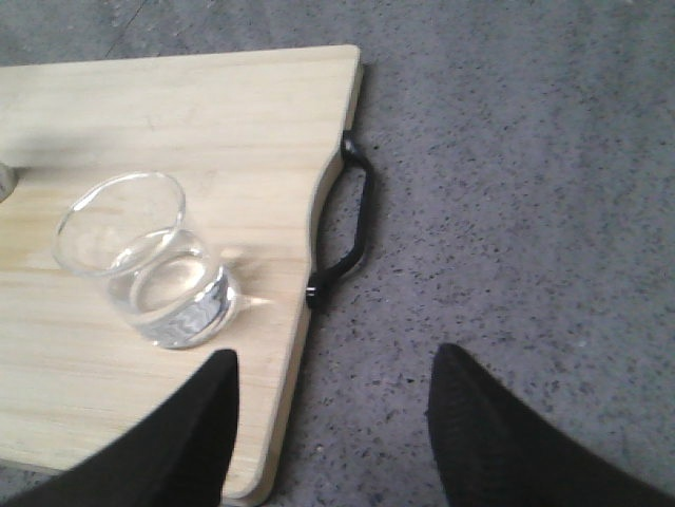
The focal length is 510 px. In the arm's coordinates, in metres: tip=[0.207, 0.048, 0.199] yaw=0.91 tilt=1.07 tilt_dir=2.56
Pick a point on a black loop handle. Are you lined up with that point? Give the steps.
Black loop handle: pixel (322, 280)
Going straight down, the gripper lands at: (385, 492)
Error right in the image ≈ -0.019 m
Error up in the image ≈ 0.084 m
Image right, in the arm's axes = (cos(yaw), sin(yaw)) = (cos(0.91), sin(0.91)) = (0.614, 0.790)
Image up, in the arm's axes = (-sin(yaw), cos(yaw)) = (-0.790, 0.614)
Move = error right × image right + error up × image up = -0.019 × (0.614, 0.790) + 0.084 × (-0.790, 0.614) = (-0.078, 0.037) m
Target = tip + move = (0.207, 0.048) + (-0.078, 0.037) = (0.129, 0.085) m
Length of the move = √((-0.078)² + 0.037²) = 0.086 m
Lined up (within 0.02 m)? 0.086 ≥ 0.02, so no
